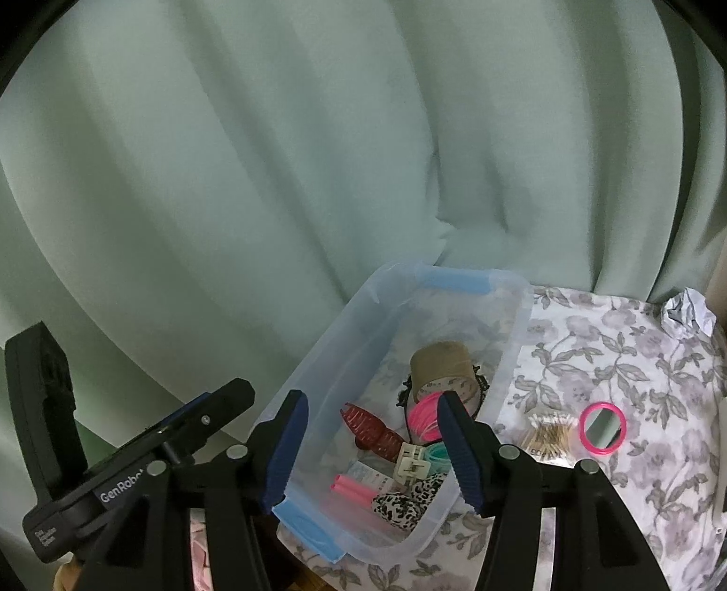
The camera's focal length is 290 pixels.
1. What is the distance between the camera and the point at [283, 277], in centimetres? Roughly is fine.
38
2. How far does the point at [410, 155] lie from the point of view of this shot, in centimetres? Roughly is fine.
39
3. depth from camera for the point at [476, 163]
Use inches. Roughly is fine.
13
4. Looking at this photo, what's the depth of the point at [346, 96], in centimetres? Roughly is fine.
31
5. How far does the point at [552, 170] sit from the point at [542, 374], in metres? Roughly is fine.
0.28
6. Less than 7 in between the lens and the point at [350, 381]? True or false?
false
